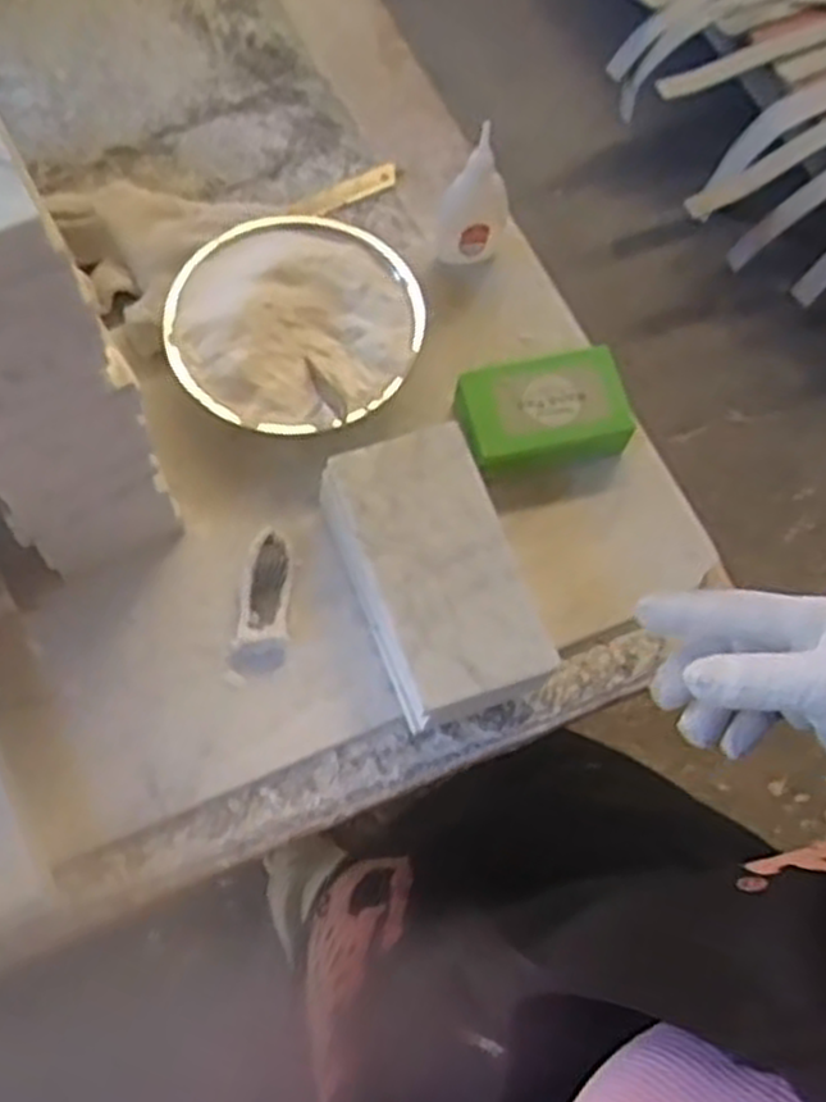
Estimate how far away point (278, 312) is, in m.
0.581
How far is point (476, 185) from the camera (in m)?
0.592
